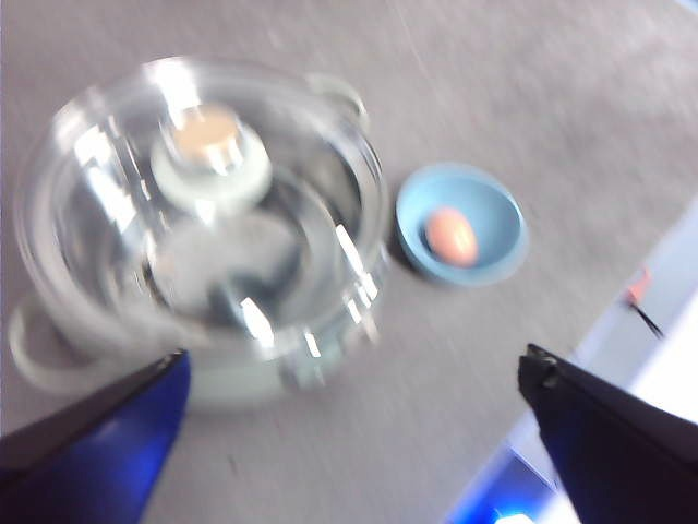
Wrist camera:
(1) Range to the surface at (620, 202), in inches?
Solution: About 22.1 inches.
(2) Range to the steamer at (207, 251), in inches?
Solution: About 17.4 inches.
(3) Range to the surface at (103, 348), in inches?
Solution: About 11.7 inches.
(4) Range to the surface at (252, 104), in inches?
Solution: About 15.8 inches.
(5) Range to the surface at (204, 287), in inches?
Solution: About 16.9 inches.
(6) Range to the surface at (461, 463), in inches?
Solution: About 3.0 inches.
